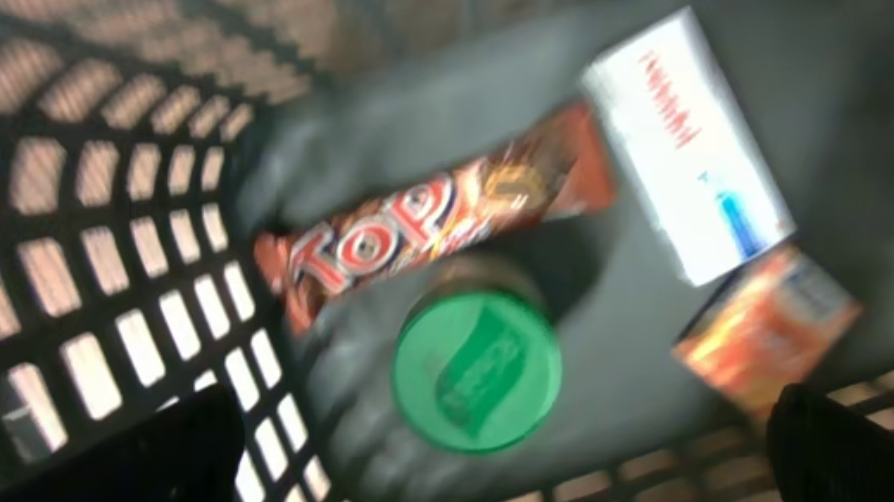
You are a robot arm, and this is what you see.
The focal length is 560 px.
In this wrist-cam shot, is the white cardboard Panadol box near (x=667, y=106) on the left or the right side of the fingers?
Pretty sure it's right.
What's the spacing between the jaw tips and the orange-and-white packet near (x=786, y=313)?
Something like 231 mm.
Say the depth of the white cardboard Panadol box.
I'd estimate 265 mm.
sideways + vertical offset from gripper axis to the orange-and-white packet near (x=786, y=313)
You'd move 142 mm right and 93 mm down.
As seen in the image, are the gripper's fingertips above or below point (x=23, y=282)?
The gripper's fingertips appear below point (x=23, y=282) in the image.
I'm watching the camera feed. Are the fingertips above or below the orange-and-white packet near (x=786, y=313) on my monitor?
In the picture, the fingertips are below the orange-and-white packet near (x=786, y=313).
